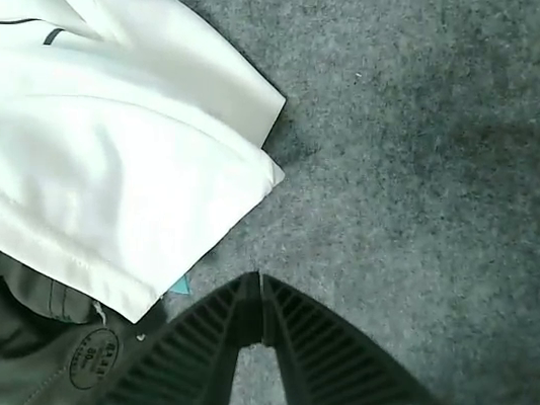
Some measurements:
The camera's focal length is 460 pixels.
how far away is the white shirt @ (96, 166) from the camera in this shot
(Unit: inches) 7.8
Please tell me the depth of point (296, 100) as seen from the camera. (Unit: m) 0.254
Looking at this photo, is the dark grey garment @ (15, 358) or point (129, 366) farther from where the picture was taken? dark grey garment @ (15, 358)
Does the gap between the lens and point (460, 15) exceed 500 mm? nope
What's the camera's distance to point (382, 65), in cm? 24.6
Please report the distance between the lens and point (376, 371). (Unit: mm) 90
